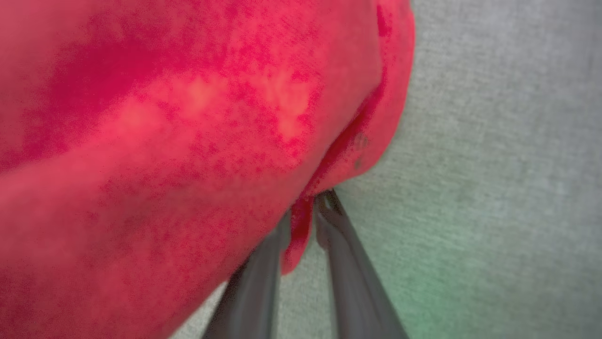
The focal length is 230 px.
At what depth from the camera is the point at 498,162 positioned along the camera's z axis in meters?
0.080

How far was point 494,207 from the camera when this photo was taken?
80 mm

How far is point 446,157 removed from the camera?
0.273 feet

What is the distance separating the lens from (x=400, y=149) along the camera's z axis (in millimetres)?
86

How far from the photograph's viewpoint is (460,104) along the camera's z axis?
0.083m

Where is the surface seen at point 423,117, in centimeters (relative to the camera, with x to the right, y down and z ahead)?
(4.6, -1.9, 8.5)

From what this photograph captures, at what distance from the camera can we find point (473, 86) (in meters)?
0.082

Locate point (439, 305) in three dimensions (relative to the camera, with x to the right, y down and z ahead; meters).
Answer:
(0.053, 0.053, 0.084)

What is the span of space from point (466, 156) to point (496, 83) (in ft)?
0.095

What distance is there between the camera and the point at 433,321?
8.5cm

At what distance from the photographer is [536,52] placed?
0.257 ft

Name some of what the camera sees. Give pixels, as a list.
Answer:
- red cloth (188, 141)

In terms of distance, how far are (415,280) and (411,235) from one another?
1.8 cm
